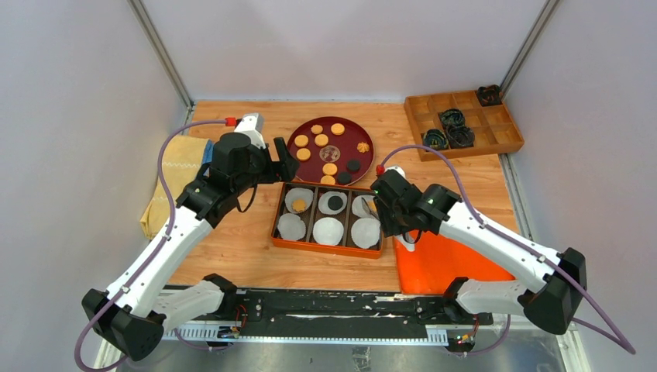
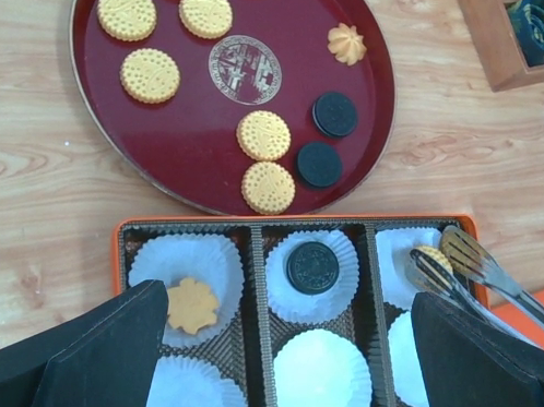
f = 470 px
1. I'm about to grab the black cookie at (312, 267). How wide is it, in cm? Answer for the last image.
Around 5 centimetres.
